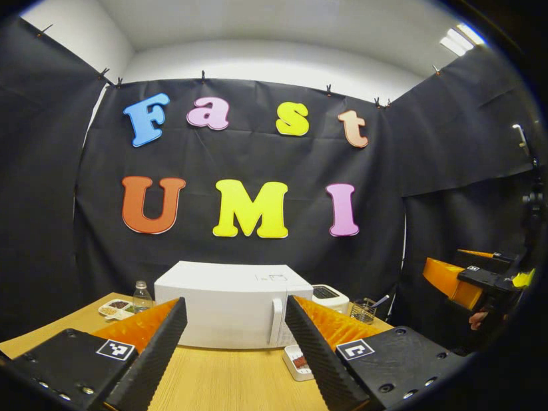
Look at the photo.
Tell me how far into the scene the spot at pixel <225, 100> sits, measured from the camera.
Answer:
1.076 m
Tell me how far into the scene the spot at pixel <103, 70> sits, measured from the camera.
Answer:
0.752 m
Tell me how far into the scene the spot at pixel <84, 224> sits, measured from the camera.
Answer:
0.720 m
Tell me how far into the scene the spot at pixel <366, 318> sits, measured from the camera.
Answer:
0.632 m
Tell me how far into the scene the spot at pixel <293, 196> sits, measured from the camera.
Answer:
1.059 m
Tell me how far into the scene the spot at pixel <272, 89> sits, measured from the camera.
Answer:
1.142 m
